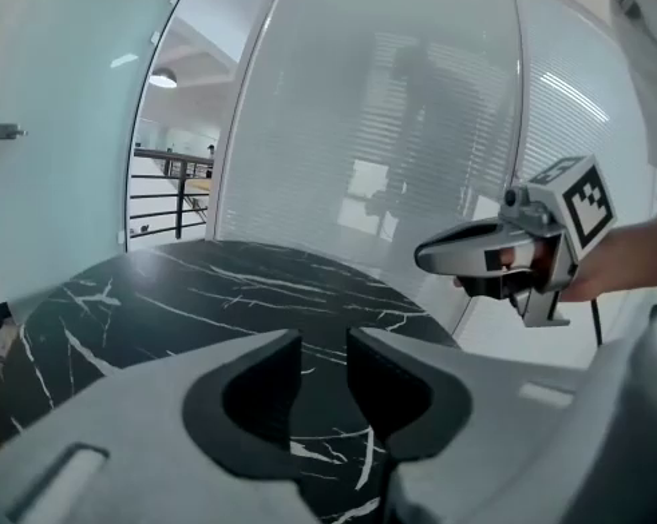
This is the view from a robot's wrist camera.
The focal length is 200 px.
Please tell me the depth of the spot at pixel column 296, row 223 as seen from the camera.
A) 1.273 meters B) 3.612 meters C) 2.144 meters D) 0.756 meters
D
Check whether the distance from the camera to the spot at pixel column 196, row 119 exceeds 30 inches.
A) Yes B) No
A
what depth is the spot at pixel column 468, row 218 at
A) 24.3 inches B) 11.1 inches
A
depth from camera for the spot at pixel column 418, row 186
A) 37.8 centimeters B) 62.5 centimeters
B
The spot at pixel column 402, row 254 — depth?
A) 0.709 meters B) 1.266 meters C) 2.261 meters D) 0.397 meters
A
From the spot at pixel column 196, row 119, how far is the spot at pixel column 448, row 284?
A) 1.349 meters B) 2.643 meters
B
